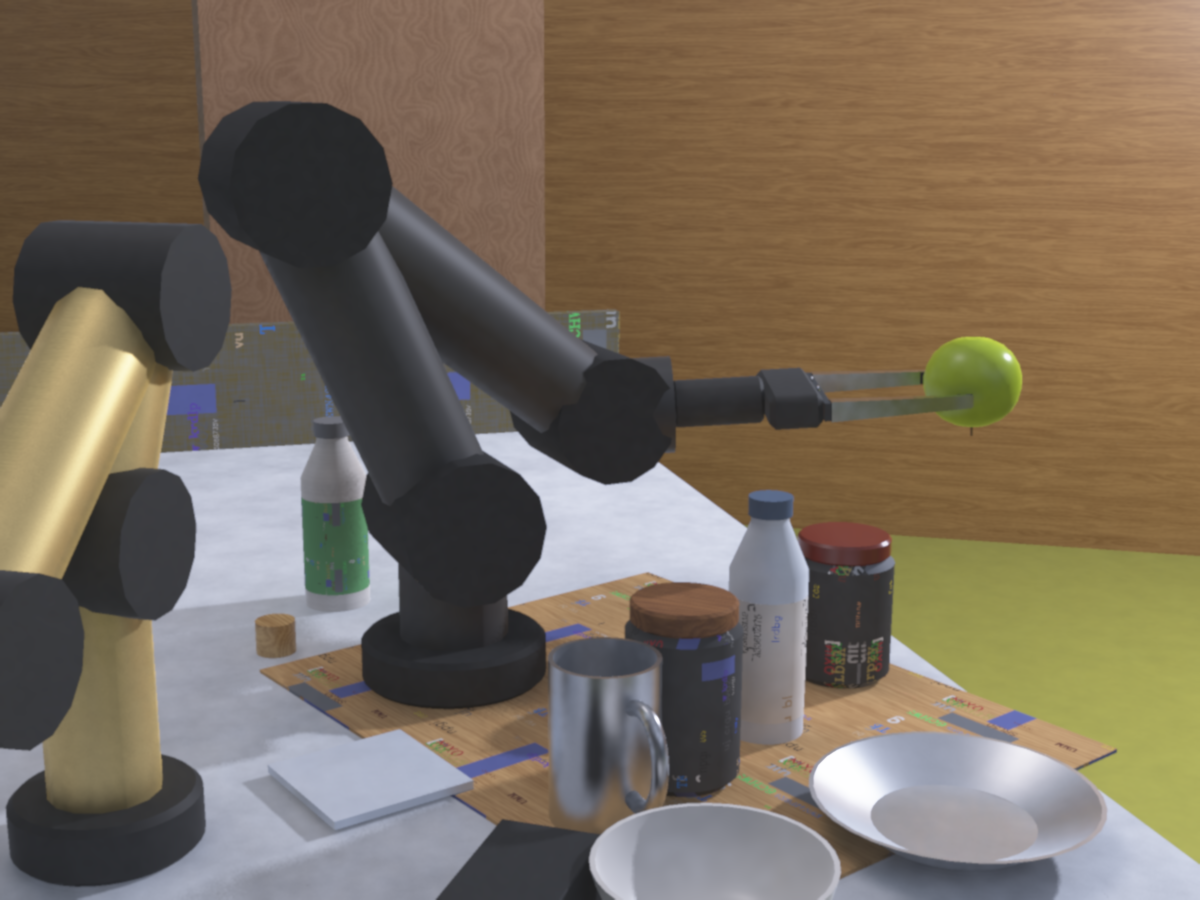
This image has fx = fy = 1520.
Q: Which is farther out, the plate at pixel (957, 799) or the jar at pixel (847, 603)? Answer in JSON.
A: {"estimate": "jar"}
Q: Of the bottle at pixel (771, 620) and the cylinder at pixel (275, 635), is the latter farther from the camera? Answer in JSON.
A: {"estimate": true}
Q: For the point at (271, 313) and the point at (345, 281), how much farther from the camera is the first in inches? Answer in JSON.
A: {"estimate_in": 47.5}
Q: How far is the plate at pixel (957, 799) away from the bottle at pixel (771, 620) in inches? Answer in JSON.
A: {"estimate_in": 6.5}
Q: Can you tell how far the point at (306, 166) is from the camera in inches? Answer in JSON.
A: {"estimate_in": 38.5}
Q: Which is closer to where the photo was taken from, the point at (45, 167) or the point at (179, 784)? Answer in JSON.
A: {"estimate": "point at (179, 784)"}
